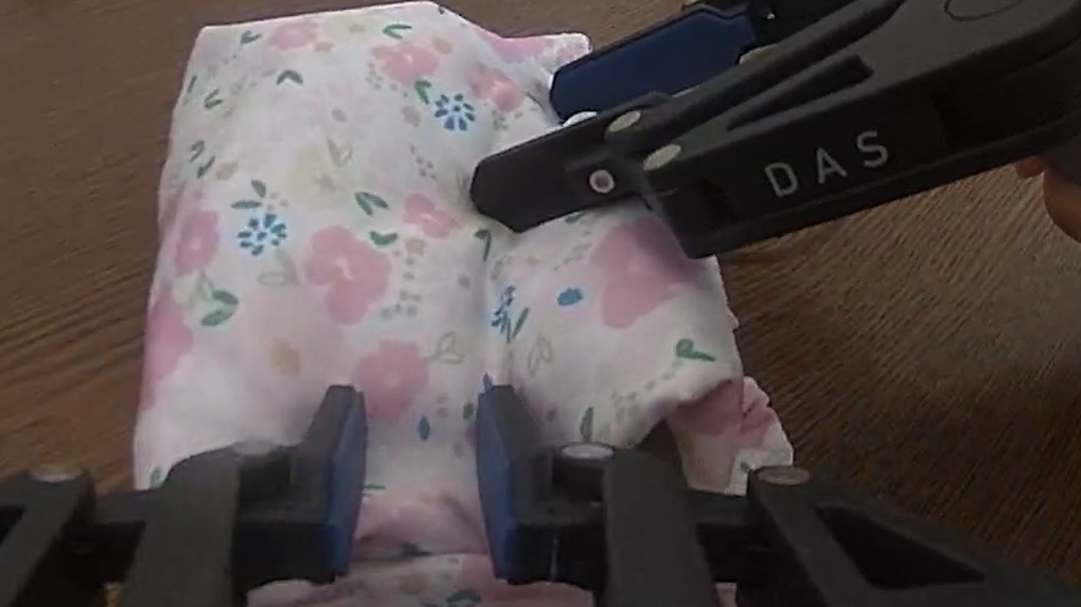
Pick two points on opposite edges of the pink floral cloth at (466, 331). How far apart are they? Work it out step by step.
Actual size: about 11.2 cm
Edge pixels: (145, 331), (737, 331)
Apparent size = 737 - 145 = 592 px
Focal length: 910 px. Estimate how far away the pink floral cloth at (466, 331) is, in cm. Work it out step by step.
Depth = focal length * actual size / apparent size = 910 * 11.2 / 592 = 17.2 cm
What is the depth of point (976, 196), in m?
0.238
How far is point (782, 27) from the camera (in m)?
0.210
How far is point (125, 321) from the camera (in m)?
0.217
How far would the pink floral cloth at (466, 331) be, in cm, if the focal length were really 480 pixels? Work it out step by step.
Depth = focal length * actual size / apparent size = 480 * 11.2 / 592 = 9.1 cm
